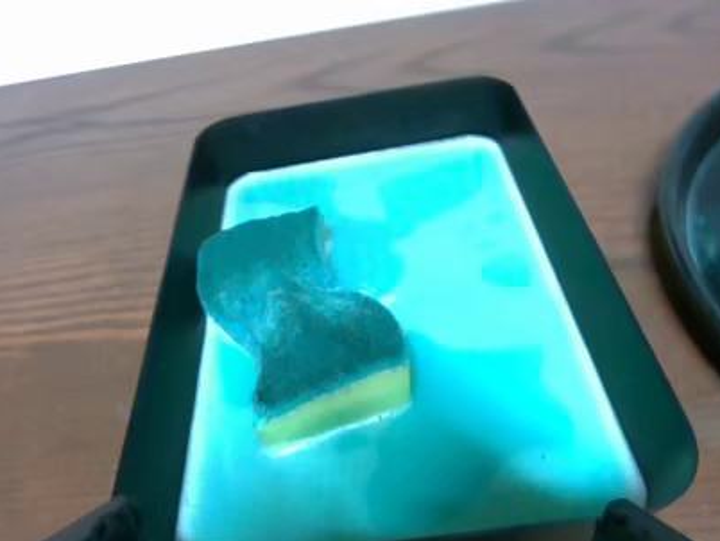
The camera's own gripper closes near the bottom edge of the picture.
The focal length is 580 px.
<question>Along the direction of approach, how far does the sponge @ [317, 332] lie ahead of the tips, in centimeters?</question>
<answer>In the gripper's forward direction, the gap from the tips to the sponge @ [317, 332] measures 13.8 cm.</answer>
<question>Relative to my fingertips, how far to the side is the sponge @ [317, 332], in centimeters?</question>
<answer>The TCP must translate sideways to align with the sponge @ [317, 332], by 2.1 cm to the left.</answer>
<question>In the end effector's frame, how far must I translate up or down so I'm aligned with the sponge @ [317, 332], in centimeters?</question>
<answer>For the arm to point straight at the sponge @ [317, 332], its up/down shift in the gripper's frame is 3.4 cm down.</answer>
